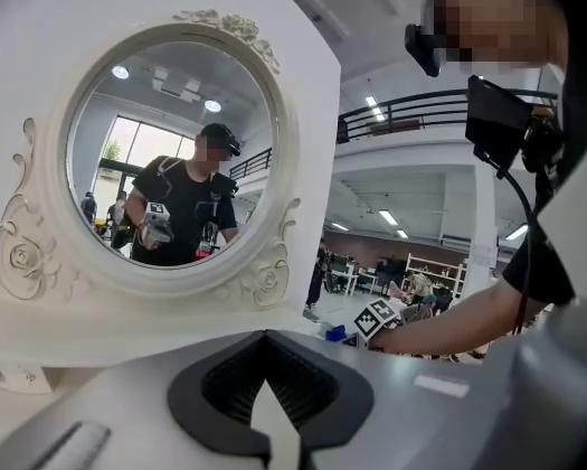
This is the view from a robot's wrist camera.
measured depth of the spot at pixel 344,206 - 4.20 meters
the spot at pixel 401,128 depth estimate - 2.25 meters
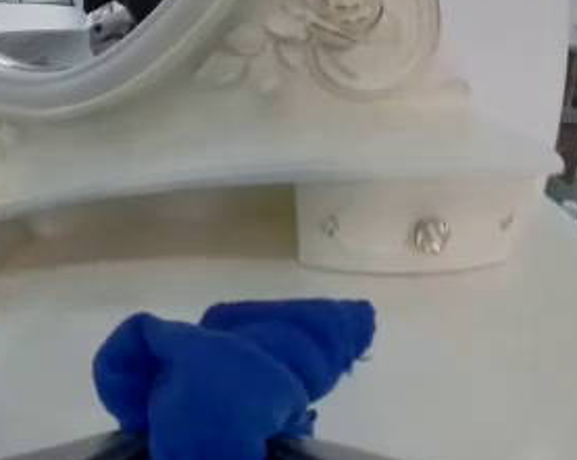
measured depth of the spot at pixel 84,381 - 0.16 meters
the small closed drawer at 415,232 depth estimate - 0.21 meters
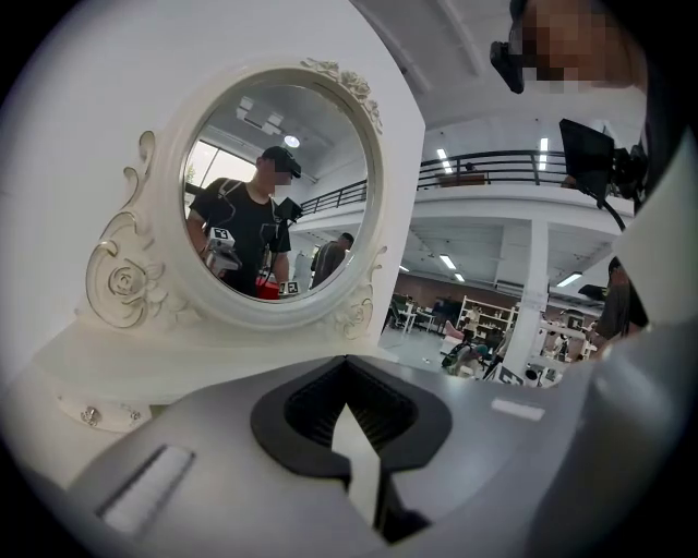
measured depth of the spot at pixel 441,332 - 4.93 meters
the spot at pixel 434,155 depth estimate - 3.67 meters
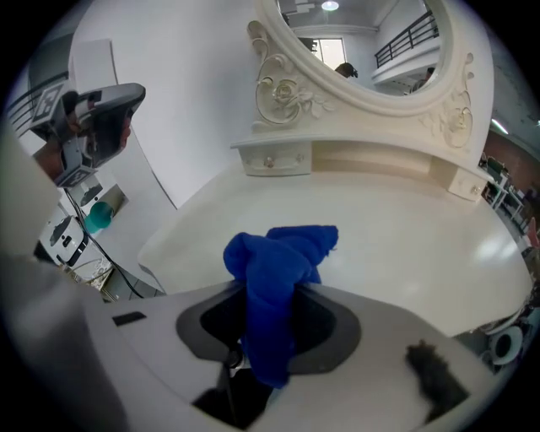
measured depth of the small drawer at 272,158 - 0.27 meters
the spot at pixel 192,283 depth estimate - 0.14 meters
